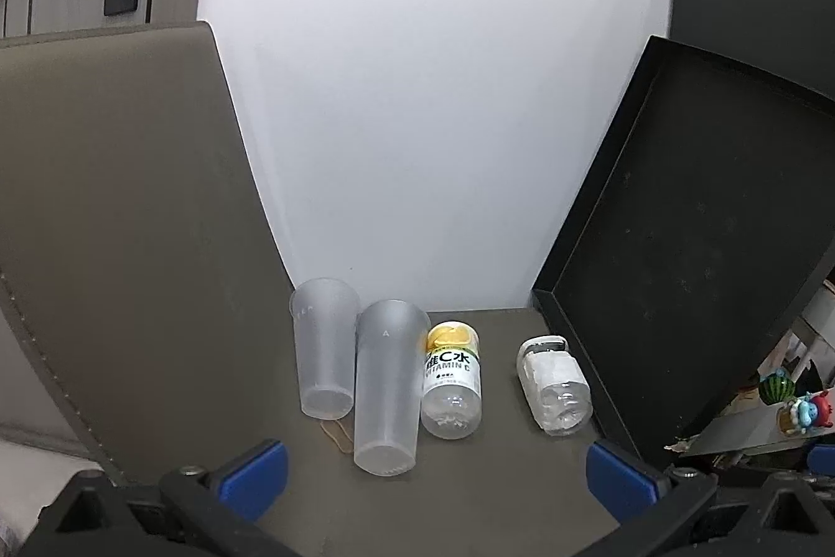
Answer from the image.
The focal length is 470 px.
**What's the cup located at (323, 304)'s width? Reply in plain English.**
From the image, the width of the cup located at (323, 304) is estimated at 6.4 centimetres.

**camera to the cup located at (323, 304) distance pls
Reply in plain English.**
From where the picture was taken, the cup located at (323, 304) is about 51.2 centimetres away.

